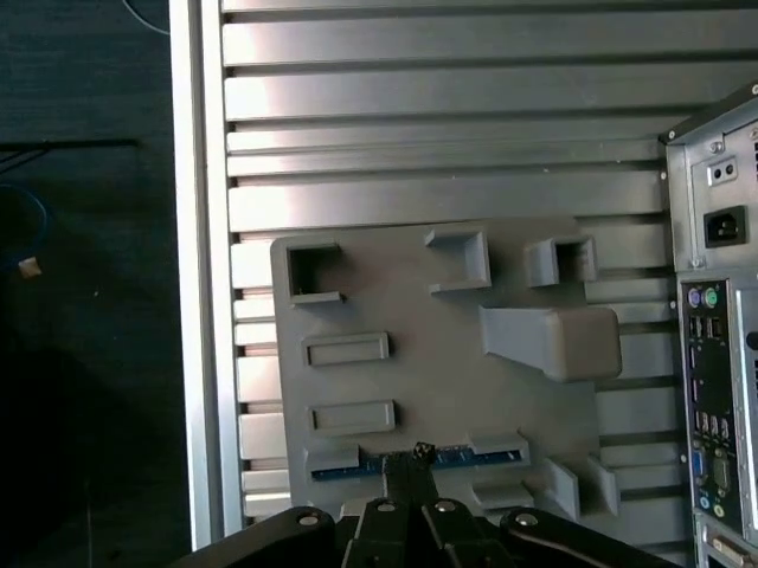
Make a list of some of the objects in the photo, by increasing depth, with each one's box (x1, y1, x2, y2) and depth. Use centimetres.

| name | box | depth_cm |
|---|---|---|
| blue RAM module | [311, 446, 522, 480] | 30.6 |
| gray plastic fixture board | [271, 218, 621, 518] | 32.5 |

